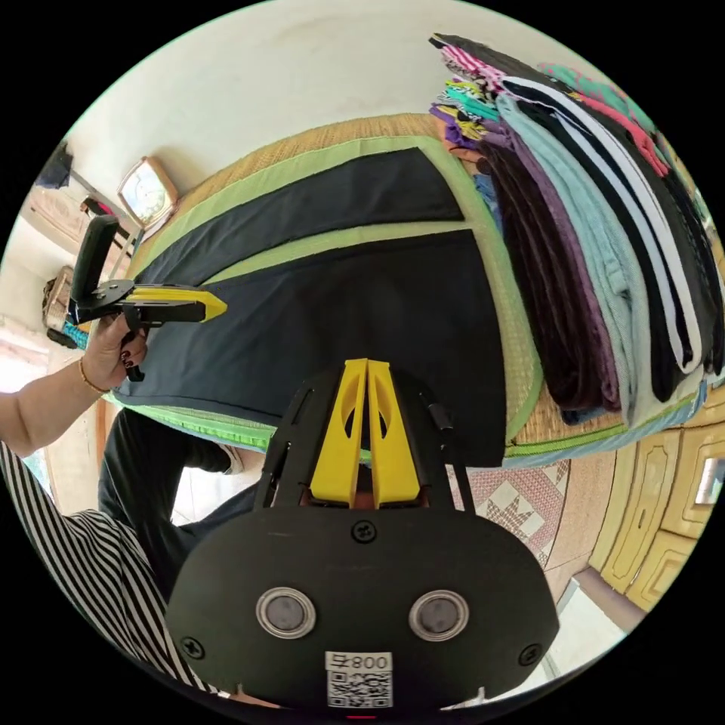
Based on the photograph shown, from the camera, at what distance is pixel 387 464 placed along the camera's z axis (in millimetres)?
68

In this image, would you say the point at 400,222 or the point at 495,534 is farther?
the point at 400,222

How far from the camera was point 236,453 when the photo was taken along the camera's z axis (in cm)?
77.7

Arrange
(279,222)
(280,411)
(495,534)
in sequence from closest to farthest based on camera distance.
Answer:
(495,534)
(280,411)
(279,222)

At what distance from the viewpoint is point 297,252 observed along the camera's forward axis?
296 mm

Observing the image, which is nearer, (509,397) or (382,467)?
(382,467)

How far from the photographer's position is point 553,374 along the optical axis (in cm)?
16.0

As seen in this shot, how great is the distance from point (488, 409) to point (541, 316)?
0.113m

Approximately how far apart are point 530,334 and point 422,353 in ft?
0.449

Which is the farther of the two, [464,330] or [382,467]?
[464,330]

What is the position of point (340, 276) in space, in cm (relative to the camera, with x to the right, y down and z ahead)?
(-3.3, -12.2, 26.5)

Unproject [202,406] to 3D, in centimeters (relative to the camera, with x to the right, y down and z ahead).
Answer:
(-25.2, 5.8, 26.6)

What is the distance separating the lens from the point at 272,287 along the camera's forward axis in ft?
0.934

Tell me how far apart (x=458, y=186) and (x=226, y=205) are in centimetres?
58.4

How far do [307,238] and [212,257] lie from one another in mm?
249

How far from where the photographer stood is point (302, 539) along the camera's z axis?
0.137 feet

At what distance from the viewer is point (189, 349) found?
29.9 centimetres

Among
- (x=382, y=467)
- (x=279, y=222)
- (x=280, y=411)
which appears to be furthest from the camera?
(x=279, y=222)

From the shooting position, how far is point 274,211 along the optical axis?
342 mm

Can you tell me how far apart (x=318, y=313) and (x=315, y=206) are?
0.240m

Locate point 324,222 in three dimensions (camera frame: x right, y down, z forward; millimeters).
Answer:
(-70, -245, 301)

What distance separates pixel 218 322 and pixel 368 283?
249mm

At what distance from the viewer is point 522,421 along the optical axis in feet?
0.616
